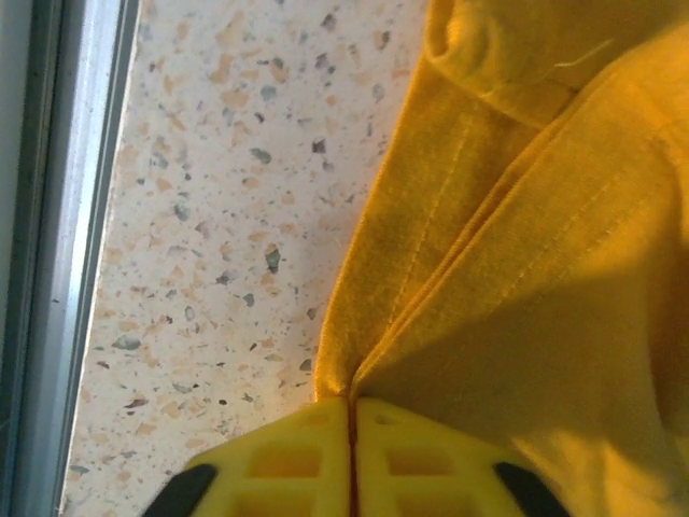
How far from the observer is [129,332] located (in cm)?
8.1

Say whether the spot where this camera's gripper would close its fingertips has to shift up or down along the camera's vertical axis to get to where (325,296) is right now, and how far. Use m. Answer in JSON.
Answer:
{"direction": "up", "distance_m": 0.028}

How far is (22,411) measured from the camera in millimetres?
101

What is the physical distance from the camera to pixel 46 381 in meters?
0.099

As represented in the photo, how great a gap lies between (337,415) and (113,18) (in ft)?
0.272

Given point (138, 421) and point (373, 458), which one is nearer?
point (373, 458)

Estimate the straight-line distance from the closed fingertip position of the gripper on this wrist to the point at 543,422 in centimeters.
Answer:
4.5

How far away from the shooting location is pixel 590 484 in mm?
104

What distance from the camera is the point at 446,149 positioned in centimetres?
7.8

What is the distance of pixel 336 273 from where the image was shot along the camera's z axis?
0.274ft

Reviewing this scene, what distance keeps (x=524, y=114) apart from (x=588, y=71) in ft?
0.045

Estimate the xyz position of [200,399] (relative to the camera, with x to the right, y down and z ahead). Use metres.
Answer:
(-0.031, 0.029, 0.088)

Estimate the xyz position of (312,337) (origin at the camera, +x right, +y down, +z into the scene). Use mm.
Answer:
(-7, 15, 87)

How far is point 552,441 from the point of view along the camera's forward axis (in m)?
0.099

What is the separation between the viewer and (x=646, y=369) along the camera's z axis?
0.306 ft

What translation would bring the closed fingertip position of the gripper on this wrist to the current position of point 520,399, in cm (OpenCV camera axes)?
(3.8, -0.4, 0.2)

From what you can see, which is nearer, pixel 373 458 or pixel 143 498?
pixel 373 458

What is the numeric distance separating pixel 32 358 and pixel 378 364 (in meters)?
0.080

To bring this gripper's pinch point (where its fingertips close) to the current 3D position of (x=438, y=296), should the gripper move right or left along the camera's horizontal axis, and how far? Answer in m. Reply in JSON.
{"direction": "right", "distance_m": 0.017}

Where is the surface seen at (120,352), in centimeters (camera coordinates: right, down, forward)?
(-4.4, 1.8, 8.2)

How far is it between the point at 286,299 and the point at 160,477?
0.168 ft

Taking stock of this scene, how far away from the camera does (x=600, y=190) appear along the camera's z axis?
0.081 meters

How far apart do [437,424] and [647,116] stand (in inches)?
2.70

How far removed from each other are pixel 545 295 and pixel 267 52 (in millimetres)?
71
